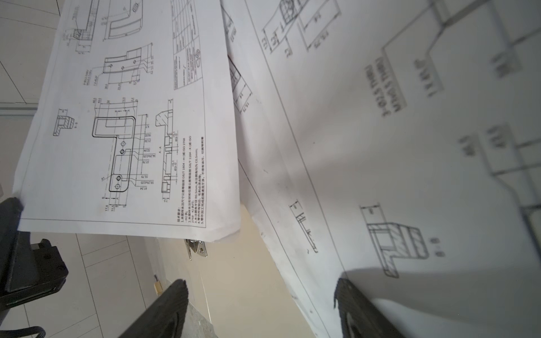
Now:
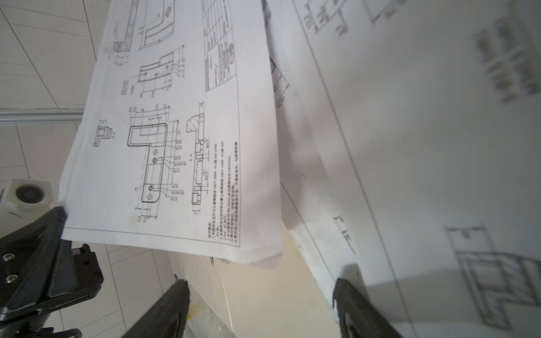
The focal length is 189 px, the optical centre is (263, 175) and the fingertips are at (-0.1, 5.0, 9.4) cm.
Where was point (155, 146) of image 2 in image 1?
[123, 138]
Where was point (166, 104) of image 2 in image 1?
[134, 98]
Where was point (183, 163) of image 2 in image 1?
[152, 155]
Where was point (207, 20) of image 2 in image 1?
[176, 24]
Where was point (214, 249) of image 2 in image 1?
[182, 232]
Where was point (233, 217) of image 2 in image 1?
[200, 202]
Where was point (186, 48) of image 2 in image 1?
[154, 46]
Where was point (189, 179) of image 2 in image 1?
[159, 170]
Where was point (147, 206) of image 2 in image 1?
[115, 196]
